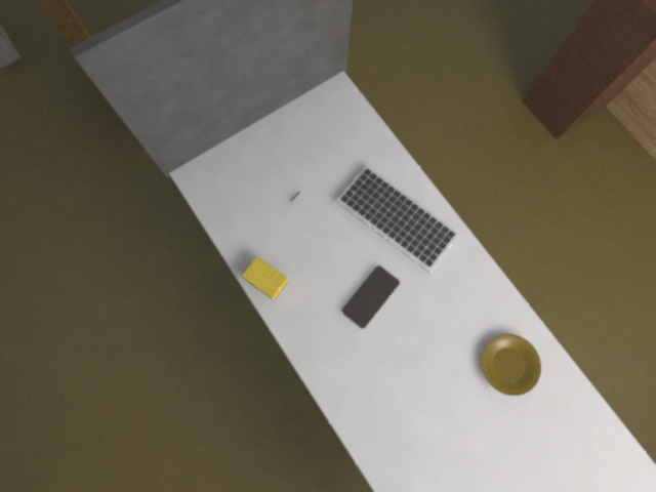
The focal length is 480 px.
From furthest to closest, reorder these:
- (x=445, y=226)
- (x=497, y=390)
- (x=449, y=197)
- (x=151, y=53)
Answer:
1. (x=449, y=197)
2. (x=445, y=226)
3. (x=497, y=390)
4. (x=151, y=53)

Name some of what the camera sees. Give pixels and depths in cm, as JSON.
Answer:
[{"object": "keyboard", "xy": [398, 218], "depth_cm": 120.4}, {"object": "plate", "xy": [510, 364], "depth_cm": 112.6}, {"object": "phone", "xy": [370, 296], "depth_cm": 116.0}, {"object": "sponge", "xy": [264, 278], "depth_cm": 114.3}]

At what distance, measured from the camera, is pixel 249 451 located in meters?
1.727

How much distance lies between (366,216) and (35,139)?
1.634 m

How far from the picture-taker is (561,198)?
6.581 ft

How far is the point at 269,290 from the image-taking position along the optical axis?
1135mm

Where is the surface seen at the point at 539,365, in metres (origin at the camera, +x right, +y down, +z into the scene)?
(0.495, 0.279, 1.115)

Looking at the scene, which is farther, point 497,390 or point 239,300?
point 239,300

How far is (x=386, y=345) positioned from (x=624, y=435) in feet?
1.885

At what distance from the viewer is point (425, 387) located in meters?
1.113

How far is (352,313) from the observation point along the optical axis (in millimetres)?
1148

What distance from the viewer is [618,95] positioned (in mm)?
2033

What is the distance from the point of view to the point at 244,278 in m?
1.144

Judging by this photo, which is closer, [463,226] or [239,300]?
[463,226]

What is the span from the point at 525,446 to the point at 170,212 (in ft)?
5.007

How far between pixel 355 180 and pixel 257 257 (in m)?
0.320

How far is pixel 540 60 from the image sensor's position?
2.184m

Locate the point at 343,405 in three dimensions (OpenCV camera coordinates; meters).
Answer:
(0.037, 0.368, 1.100)
